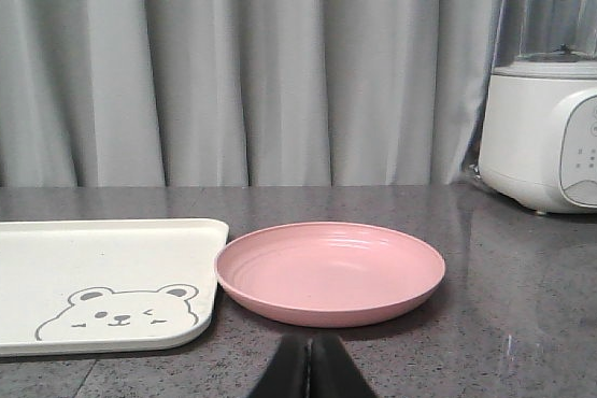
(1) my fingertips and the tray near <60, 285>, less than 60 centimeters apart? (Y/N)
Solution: Y
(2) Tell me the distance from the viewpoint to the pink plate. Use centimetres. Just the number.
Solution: 48.5
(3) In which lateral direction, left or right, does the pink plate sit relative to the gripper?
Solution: right
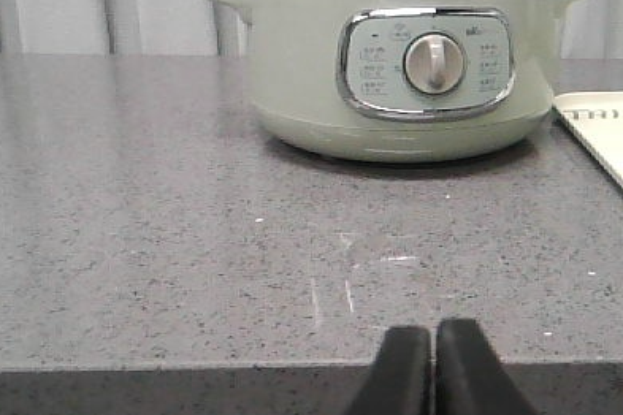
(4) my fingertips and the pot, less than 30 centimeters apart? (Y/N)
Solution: N
